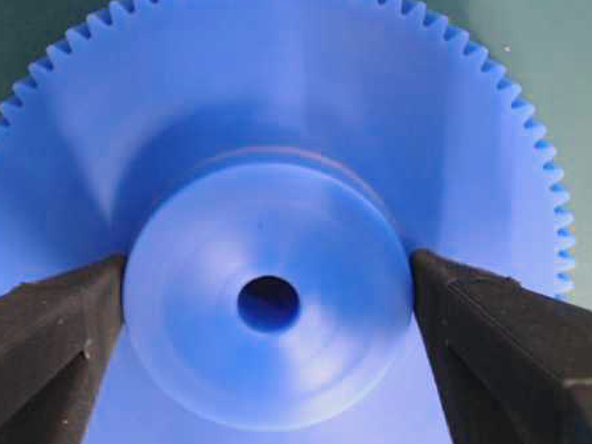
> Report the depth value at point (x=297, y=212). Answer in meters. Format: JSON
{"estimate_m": 0.161}
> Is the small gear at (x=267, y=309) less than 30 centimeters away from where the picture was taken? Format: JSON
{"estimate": true}
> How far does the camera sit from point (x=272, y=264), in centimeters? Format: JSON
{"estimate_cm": 16.4}
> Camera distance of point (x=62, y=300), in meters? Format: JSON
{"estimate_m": 0.132}
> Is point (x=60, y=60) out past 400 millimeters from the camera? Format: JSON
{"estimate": false}
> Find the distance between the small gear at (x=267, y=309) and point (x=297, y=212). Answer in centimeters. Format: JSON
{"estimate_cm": 2.5}
